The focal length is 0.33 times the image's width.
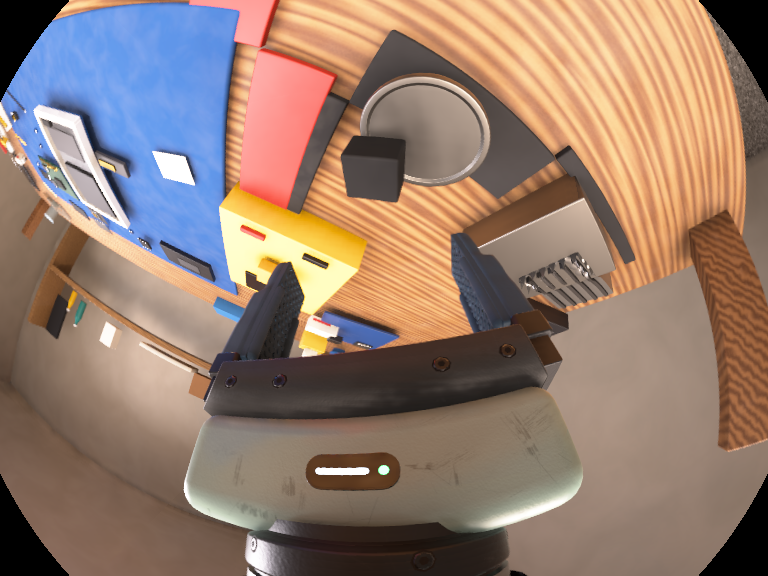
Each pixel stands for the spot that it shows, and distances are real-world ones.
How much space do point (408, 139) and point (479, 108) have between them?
57mm

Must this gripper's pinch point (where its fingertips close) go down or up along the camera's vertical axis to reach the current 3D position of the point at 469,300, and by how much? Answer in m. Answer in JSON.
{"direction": "down", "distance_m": 0.019}

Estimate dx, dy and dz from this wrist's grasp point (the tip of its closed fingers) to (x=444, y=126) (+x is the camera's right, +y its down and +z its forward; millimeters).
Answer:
(48, -97, -5)

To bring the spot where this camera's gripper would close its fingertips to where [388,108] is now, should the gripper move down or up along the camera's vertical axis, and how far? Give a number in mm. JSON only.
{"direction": "up", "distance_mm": 108}

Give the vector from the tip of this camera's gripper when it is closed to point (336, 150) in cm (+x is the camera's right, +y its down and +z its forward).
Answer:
(-4.5, -13.6, 9.5)

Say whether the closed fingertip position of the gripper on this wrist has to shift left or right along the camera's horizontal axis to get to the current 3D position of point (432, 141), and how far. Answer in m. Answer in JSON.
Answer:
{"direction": "right", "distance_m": 0.041}

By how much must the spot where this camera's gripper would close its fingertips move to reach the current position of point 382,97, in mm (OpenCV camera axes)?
(6, -112, -16)

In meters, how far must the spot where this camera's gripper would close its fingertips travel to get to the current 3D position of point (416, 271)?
0.29

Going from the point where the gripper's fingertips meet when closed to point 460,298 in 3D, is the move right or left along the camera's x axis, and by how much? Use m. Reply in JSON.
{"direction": "right", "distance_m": 0.047}

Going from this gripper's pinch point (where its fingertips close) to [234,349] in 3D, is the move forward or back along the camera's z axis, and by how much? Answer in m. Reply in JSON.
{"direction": "back", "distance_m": 0.064}

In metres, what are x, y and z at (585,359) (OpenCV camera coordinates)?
(0.977, 0.347, 0.945)

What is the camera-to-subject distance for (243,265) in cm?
44.0

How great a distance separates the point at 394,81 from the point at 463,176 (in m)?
0.09

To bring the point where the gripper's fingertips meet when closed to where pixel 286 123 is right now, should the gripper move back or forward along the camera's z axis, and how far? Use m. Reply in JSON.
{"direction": "forward", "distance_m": 0.055}

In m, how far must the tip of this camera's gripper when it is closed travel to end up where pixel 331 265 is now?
0.22

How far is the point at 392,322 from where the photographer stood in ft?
2.25

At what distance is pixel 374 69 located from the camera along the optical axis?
153 millimetres

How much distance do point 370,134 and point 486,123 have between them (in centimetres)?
8.3

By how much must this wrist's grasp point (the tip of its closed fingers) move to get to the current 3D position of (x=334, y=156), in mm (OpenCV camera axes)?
(-48, -133, 103)

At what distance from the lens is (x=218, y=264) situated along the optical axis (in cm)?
58.5
